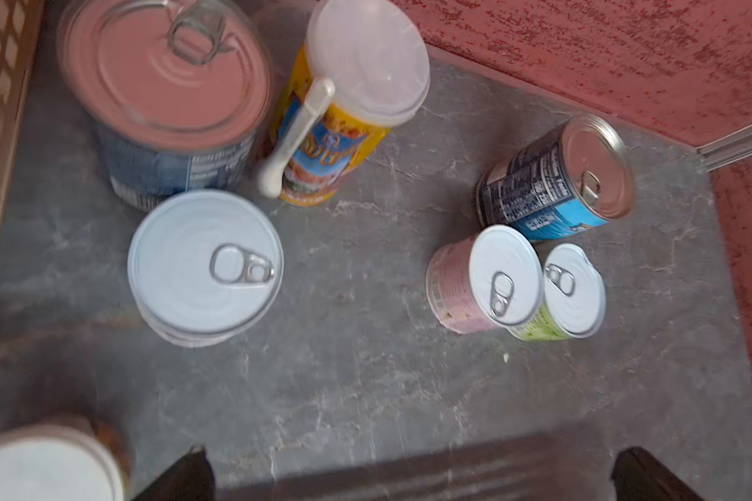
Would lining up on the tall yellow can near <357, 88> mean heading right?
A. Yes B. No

B.

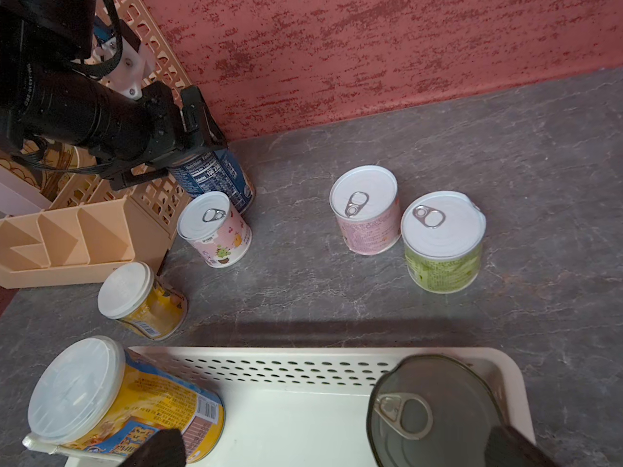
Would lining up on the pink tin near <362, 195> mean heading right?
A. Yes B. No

A.

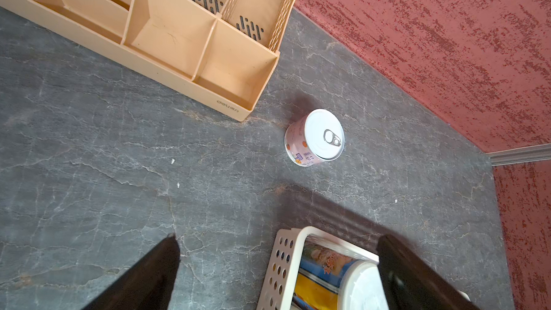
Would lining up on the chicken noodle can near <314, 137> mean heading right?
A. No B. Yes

B.

